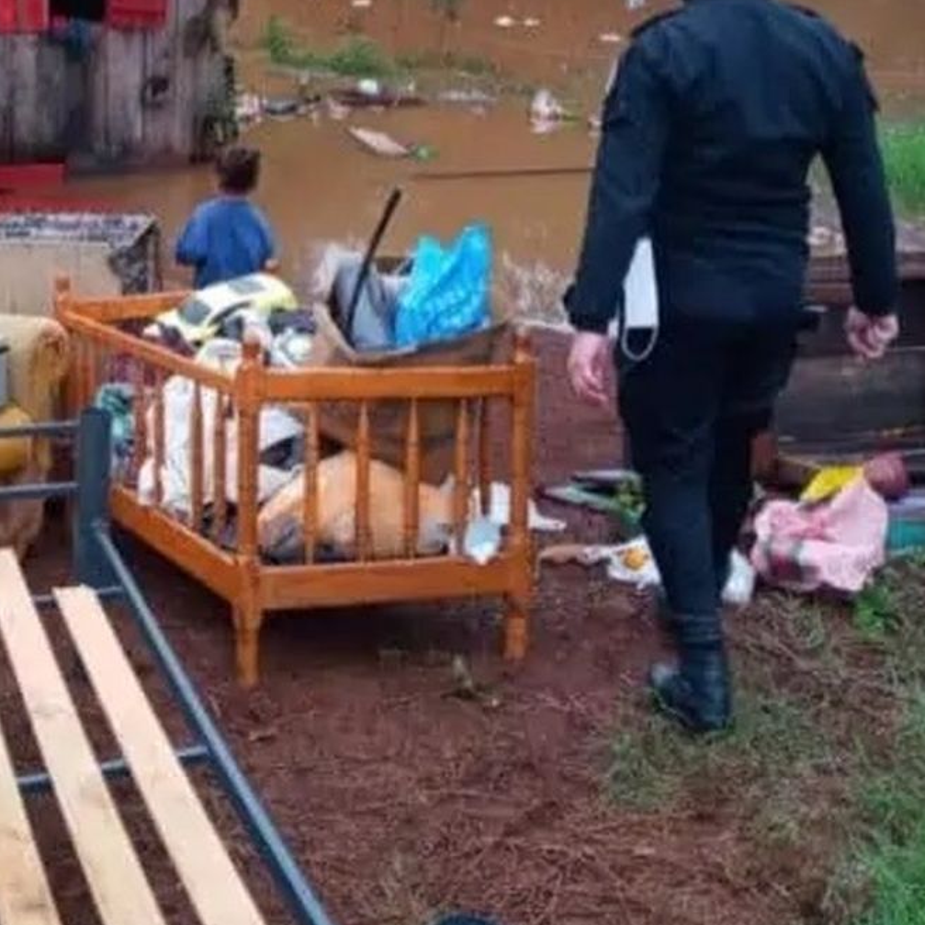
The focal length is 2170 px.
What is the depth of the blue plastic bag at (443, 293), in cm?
542.2
